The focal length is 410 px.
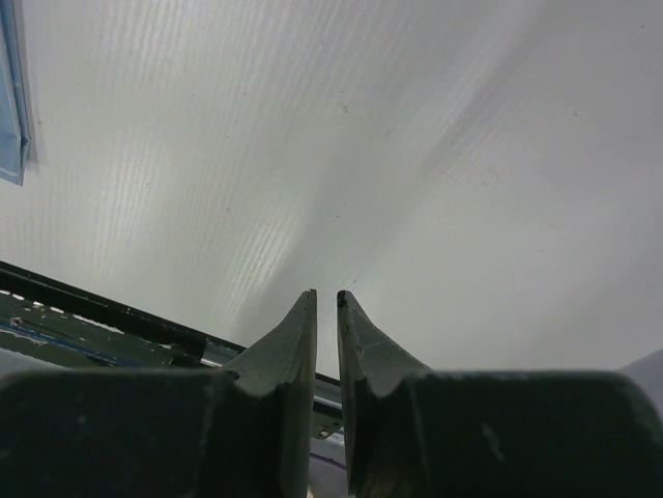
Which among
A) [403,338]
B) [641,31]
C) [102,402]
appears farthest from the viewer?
[403,338]

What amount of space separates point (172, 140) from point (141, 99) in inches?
1.03

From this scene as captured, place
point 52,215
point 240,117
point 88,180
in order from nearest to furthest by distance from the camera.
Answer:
point 240,117 < point 88,180 < point 52,215

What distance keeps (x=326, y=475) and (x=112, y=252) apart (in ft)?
1.510

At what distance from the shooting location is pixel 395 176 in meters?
0.229

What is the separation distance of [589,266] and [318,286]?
0.601 ft

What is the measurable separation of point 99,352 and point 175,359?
8.1 centimetres

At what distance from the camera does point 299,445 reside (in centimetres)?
8.7

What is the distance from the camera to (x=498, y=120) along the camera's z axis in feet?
0.655

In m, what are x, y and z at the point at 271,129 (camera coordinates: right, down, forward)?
(-0.032, -0.065, 0.217)

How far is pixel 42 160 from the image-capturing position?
0.250 metres

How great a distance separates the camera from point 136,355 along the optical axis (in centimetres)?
40.9

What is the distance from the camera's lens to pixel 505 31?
172 mm

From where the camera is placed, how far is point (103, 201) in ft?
0.886

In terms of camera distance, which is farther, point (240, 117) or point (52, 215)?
point (52, 215)

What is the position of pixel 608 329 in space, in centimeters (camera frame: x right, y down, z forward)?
(20.8, 5.9, 30.0)

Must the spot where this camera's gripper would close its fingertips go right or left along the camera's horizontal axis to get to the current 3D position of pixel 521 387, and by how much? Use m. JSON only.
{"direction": "right", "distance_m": 0.018}

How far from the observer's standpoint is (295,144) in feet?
0.729

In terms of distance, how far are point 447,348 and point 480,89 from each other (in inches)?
8.65

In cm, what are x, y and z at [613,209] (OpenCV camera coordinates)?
(16.0, -2.3, 22.7)

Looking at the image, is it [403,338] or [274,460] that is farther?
[403,338]

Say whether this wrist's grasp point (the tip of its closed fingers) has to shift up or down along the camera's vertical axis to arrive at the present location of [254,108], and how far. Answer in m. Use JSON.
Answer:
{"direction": "up", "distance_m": 0.091}

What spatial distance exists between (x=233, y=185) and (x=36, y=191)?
142 millimetres

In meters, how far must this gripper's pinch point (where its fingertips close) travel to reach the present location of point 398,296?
0.161

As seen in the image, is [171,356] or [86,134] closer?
[86,134]

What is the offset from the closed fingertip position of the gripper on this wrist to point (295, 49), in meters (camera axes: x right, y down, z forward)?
(-0.015, -0.110, 0.038)

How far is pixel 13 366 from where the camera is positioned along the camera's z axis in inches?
18.10
